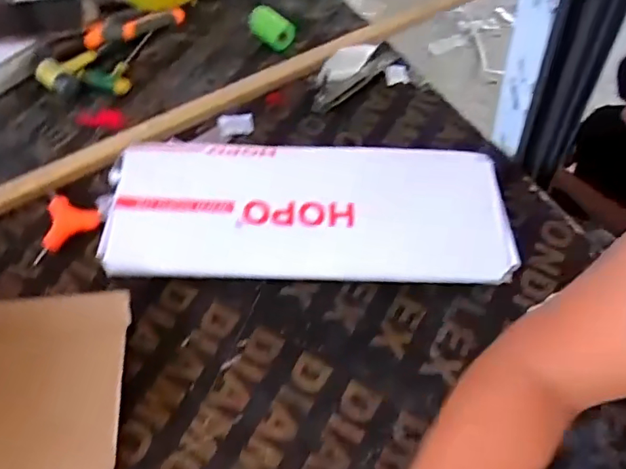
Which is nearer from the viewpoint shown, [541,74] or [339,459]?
[339,459]

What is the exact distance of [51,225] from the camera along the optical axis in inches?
21.88

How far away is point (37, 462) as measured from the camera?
1.484ft

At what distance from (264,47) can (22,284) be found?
0.453 m

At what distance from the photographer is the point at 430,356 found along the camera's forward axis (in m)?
0.515

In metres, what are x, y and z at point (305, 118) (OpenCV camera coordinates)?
(-0.010, -0.152, 0.684)

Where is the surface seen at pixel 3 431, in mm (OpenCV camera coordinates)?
(-284, 181, 463)

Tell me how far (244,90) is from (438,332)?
1.286 ft

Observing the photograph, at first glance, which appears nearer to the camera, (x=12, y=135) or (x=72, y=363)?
(x=72, y=363)

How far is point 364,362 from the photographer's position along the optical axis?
1.666 ft

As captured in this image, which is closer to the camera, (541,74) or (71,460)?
(71,460)

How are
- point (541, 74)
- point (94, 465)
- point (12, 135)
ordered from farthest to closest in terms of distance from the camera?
point (12, 135) > point (541, 74) > point (94, 465)

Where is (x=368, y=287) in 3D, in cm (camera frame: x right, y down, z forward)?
(5.7, 5.4, 53.8)

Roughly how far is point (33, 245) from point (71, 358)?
156mm

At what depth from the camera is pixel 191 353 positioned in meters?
0.501

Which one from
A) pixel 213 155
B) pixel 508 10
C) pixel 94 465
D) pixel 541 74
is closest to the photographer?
pixel 94 465

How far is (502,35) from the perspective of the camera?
2139 millimetres

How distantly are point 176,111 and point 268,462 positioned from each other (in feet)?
1.384

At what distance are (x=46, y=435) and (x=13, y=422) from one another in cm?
3.6

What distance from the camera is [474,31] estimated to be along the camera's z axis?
2.099 meters

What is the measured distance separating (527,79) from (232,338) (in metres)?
0.394

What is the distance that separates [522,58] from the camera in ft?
1.728

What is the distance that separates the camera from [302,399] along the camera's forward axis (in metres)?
0.485
